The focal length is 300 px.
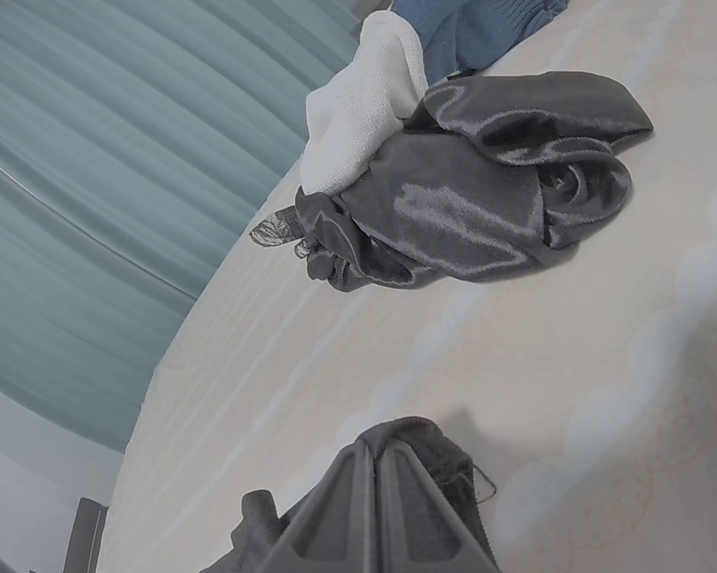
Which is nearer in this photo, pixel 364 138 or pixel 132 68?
pixel 364 138

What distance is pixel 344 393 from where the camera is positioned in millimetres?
164

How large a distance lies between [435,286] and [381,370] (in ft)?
0.169

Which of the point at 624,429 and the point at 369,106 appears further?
the point at 369,106

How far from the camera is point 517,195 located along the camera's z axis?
0.341 ft

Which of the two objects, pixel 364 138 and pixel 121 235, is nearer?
pixel 364 138

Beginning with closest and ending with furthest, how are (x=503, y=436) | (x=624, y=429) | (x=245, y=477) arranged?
(x=624, y=429), (x=503, y=436), (x=245, y=477)

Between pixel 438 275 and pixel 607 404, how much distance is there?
98 mm

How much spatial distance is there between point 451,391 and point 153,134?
5.237ft

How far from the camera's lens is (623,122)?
90mm

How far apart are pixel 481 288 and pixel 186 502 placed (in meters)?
0.351

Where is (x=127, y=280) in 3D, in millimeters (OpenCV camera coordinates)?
(-1226, -32, 1383)

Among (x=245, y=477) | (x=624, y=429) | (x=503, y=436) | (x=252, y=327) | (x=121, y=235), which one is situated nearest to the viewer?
(x=624, y=429)

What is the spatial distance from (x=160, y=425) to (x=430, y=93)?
2.422 feet

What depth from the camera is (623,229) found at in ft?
0.292

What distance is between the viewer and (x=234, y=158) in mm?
1306

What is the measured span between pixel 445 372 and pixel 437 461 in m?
0.041

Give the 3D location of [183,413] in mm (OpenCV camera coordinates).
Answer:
(-288, 207, 436)

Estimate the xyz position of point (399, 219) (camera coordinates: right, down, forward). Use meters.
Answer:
(0.021, -0.033, 0.150)

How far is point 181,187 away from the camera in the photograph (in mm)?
1287

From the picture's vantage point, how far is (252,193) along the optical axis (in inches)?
55.02

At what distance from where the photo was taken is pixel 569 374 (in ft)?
0.272

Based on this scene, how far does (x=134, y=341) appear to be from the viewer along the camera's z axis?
5.034ft
